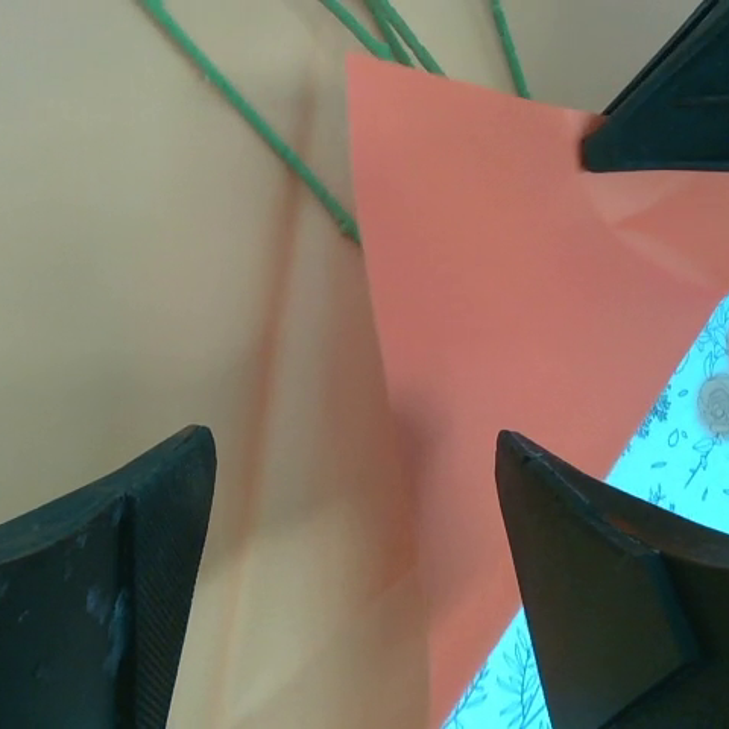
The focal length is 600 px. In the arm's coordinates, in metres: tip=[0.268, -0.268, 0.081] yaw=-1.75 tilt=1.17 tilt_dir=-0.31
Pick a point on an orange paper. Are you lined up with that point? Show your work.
Orange paper: at (544, 289)
Spot straight below the gripper: (297, 468)
Gap right in the image ~ 0.094 m
Gap up in the image ~ 0.072 m
Image right, in the arm's axes = (cos(yaw), sin(yaw)) = (cos(-1.75), sin(-1.75)) = (-0.178, -0.984)
Image up, in the arm's axes = (-sin(yaw), cos(yaw)) = (0.984, -0.178)
Move = gap right * image right + gap up * image up = 0.094 * (-0.178, -0.984) + 0.072 * (0.984, -0.178) = (0.054, -0.105) m
Goal = tip + move = (0.268, -0.268) + (0.054, -0.105) = (0.322, -0.373) m
Distance to move = sqrt(0.054**2 + (-0.105)**2) = 0.118 m
Lined up (within 0.02 m)? 0.118 >= 0.02, so no
